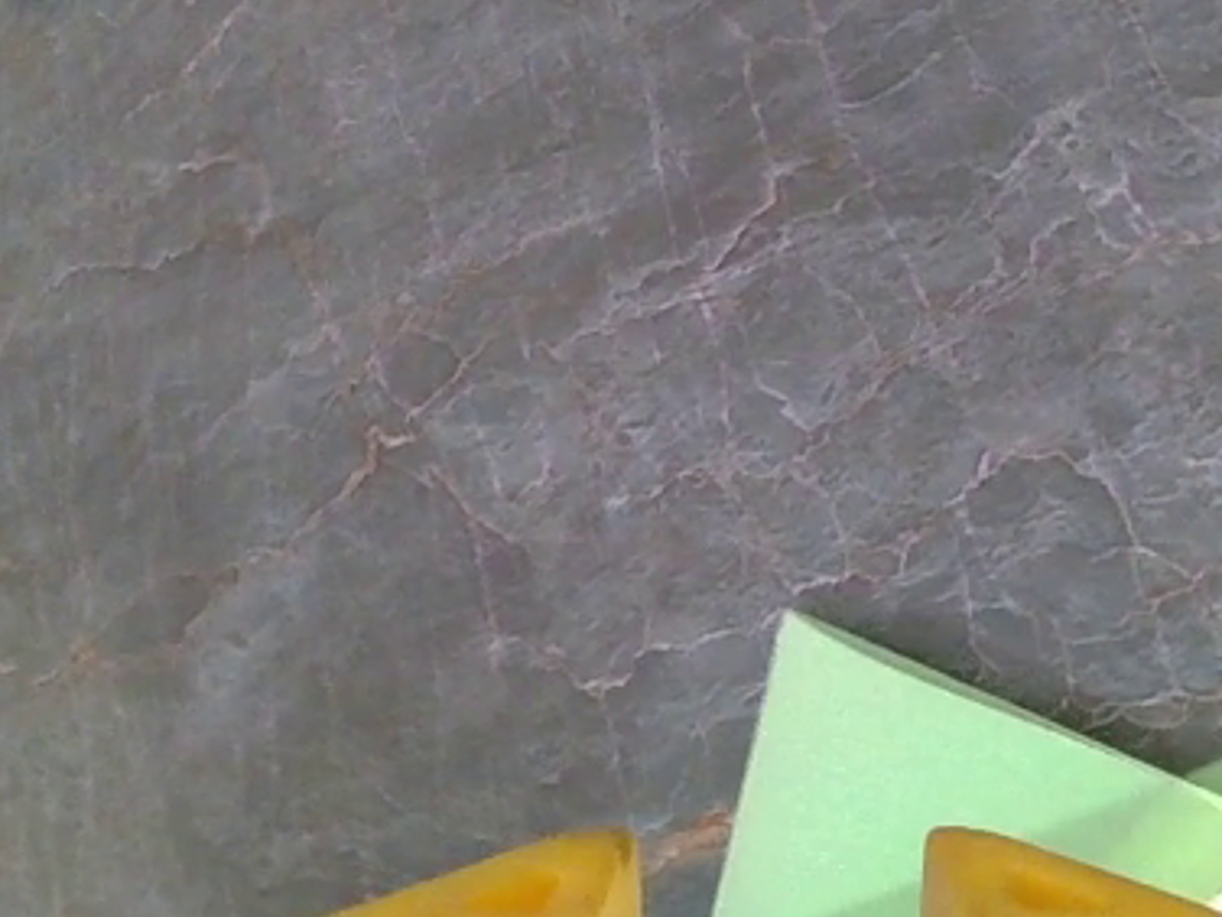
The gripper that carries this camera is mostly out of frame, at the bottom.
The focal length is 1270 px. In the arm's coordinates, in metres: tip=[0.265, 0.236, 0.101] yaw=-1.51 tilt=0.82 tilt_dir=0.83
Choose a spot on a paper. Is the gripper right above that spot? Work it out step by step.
Paper: pixel (879, 749)
Spot straight below the gripper: (1186, 744)
Error right in the image: about -0.044 m
Error up in the image: about -0.004 m
Image right, in the arm's axes = (cos(yaw), sin(yaw)) = (cos(-1.51), sin(-1.51)) = (0.061, -0.998)
Image up, in the arm's axes = (-sin(yaw), cos(yaw)) = (0.998, 0.061)
Move = error right * image right + error up * image up = -0.044 * (0.061, -0.998) + (-0.004) * (0.998, 0.061) = (-0.007, 0.044) m
Target = tip + move = (0.265, 0.236) + (-0.007, 0.044) = (0.258, 0.280) m
Length of the move = sqrt((-0.007)^2 + 0.044^2) = 0.045 m
Lined up (within 0.02 m)? 0.045 >= 0.02, so no
